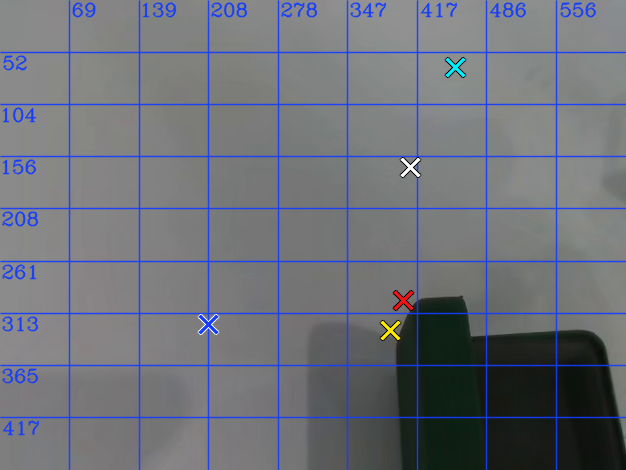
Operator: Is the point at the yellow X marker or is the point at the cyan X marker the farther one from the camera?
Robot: the point at the cyan X marker
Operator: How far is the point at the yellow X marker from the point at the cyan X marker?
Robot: about 0.167 meters
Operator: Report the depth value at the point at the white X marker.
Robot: about 0.323 meters
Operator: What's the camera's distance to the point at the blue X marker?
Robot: about 0.279 meters
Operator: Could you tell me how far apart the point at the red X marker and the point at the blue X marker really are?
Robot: about 0.095 meters
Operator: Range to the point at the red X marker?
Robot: about 0.293 meters
